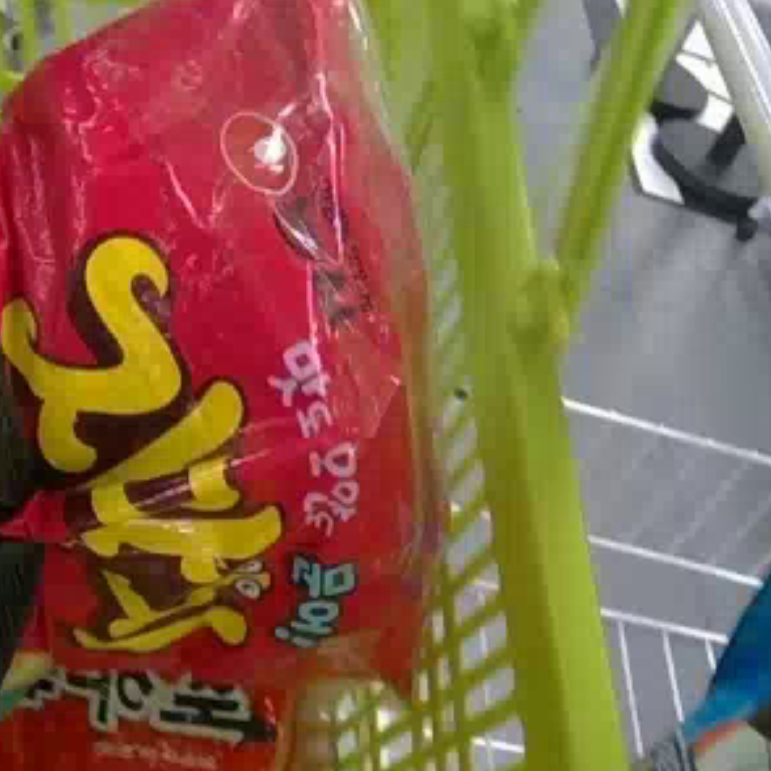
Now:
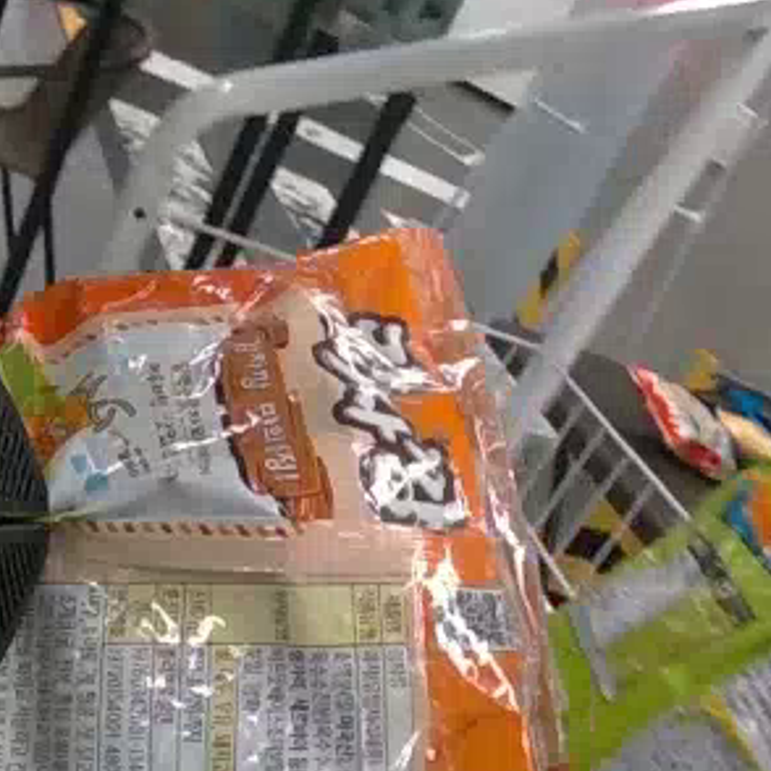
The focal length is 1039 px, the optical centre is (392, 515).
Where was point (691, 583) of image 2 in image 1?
out of view
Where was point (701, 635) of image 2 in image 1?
out of view
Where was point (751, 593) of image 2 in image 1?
out of view
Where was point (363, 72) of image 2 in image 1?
out of view
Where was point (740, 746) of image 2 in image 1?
out of view
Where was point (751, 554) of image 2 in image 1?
out of view
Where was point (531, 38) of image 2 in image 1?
out of view
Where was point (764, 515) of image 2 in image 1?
out of view
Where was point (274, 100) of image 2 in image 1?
out of view
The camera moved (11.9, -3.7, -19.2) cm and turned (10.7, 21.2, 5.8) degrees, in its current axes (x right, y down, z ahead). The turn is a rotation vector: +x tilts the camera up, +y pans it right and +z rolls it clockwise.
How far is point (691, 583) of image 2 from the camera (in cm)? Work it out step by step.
In image 1: out of view, so can't triangulate
Depth by eye ≈ 39.8 cm
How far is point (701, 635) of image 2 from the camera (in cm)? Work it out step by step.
In image 1: out of view, so can't triangulate
Depth by eye ≈ 38.1 cm
